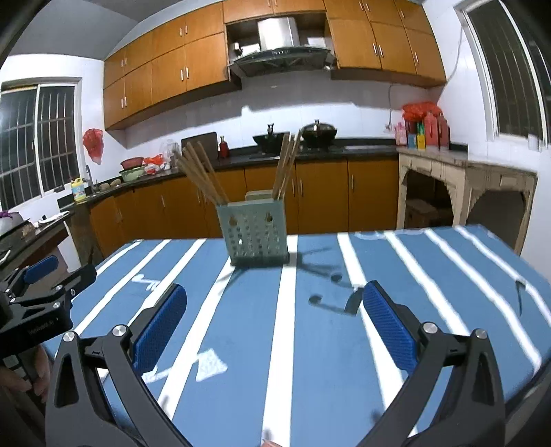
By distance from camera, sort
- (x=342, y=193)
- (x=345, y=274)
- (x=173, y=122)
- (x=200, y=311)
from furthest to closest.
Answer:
(x=173, y=122) → (x=342, y=193) → (x=345, y=274) → (x=200, y=311)

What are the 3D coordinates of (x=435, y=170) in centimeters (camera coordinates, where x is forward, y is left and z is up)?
(84.6, -82.8, 27.6)

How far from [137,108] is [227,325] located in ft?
7.554

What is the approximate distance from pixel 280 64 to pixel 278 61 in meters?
0.082

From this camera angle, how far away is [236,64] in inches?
53.51

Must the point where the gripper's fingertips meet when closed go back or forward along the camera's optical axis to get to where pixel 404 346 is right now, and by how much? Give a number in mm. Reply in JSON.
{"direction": "back", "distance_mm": 69}

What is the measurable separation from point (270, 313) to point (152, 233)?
196.8 cm

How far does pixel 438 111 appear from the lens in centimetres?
137.1

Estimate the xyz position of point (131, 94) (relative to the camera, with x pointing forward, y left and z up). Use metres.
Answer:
(1.546, 1.511, 1.356)

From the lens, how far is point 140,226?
70.97 inches

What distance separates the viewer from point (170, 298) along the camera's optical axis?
8.9cm

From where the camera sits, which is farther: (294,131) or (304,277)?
(294,131)

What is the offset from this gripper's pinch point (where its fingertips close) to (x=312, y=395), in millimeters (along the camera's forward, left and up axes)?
(47, -41, -155)

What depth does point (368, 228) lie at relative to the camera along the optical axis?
1.599 meters

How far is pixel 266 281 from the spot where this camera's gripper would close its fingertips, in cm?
27.9

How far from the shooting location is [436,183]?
4.312 feet

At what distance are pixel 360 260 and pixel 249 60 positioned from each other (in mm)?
1700

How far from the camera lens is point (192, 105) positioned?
190.5 cm

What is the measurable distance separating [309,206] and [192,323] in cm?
137.7

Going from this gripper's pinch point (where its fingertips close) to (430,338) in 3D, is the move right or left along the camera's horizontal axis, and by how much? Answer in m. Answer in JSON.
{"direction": "right", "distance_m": 0.055}

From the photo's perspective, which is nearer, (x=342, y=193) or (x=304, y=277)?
(x=304, y=277)

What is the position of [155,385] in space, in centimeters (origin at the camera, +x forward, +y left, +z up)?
(18.1, 15.6, -21.2)

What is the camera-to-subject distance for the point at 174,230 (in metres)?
1.816

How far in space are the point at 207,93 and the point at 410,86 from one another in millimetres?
2089

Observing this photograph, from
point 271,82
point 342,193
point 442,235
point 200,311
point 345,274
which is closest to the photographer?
point 200,311

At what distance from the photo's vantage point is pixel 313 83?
1707mm

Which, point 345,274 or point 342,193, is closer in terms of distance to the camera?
point 345,274
